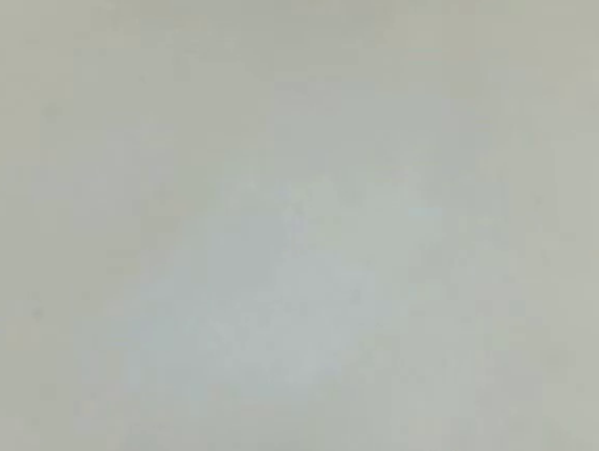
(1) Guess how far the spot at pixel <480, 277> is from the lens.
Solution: 42.9cm.
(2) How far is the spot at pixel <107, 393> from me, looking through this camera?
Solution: 39.2cm.
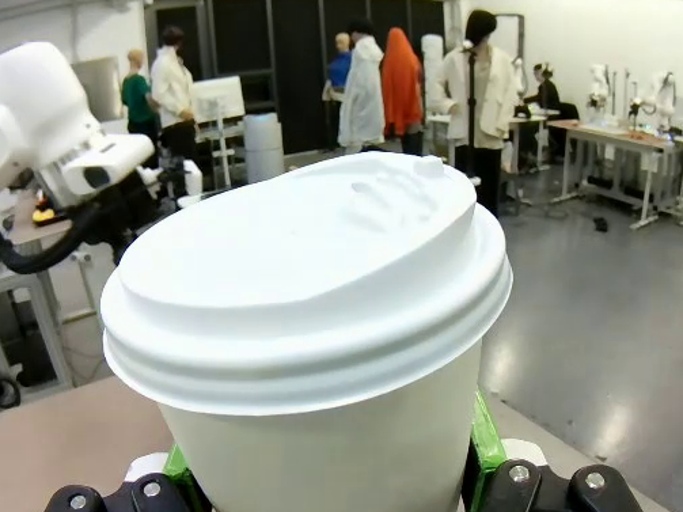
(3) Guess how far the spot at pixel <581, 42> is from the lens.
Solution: 566.5cm.
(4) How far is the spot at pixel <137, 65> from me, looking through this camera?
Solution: 441.7cm.
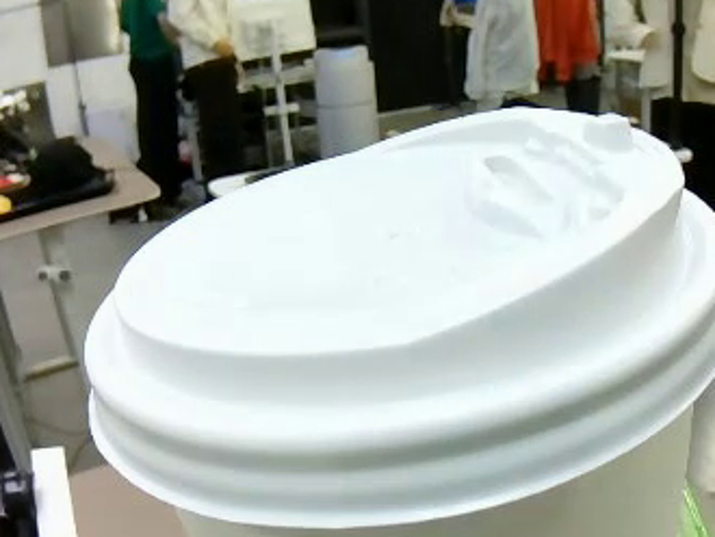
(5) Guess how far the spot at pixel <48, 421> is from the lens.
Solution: 277.5cm.
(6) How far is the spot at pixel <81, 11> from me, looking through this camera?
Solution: 604.8cm.
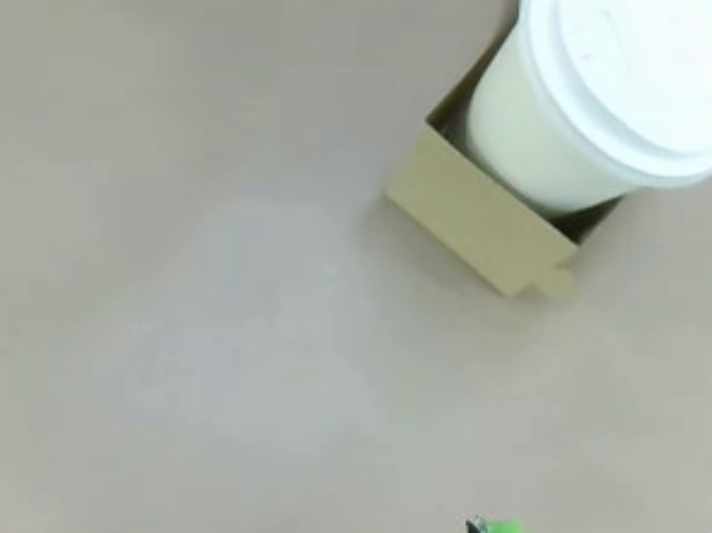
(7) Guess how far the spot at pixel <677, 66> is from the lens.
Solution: 27.2cm.
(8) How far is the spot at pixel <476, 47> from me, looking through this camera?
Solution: 46.7cm.
